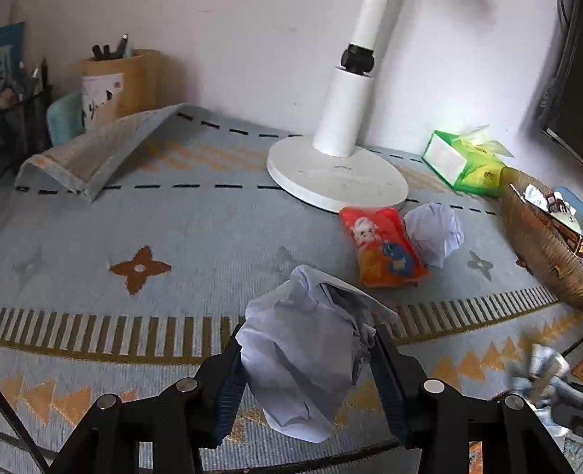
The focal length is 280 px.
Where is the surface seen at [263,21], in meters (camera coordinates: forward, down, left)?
(0.265, -0.257, 0.037)

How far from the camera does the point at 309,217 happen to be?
0.237 meters

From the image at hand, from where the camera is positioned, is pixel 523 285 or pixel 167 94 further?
pixel 167 94

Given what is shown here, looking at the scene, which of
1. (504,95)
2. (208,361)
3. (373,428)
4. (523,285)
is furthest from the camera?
(504,95)

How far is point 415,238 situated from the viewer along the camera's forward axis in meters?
0.204

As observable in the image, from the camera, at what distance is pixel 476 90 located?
1.125 ft

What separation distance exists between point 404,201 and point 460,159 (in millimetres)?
159

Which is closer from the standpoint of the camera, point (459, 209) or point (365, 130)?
point (459, 209)

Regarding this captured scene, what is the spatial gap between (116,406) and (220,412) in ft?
0.103

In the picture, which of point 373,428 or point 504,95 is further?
point 504,95

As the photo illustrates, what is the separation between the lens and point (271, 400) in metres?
0.080

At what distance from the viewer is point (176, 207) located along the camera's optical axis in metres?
0.218

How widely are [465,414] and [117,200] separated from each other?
0.266 m

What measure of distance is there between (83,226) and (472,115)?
541 mm

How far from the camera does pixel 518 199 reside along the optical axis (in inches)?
8.68

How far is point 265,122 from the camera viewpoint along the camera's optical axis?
35.8cm

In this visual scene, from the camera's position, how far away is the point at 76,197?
0.207 m

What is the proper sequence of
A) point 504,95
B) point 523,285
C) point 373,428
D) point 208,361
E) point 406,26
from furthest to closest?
1. point 504,95
2. point 406,26
3. point 523,285
4. point 373,428
5. point 208,361

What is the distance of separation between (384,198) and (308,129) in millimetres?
173

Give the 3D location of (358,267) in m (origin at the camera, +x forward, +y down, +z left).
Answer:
(0.200, 0.022, -0.049)

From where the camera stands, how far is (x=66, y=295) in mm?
135

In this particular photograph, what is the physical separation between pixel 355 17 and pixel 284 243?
302 millimetres

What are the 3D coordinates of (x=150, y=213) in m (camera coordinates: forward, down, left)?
(0.206, -0.020, 0.113)
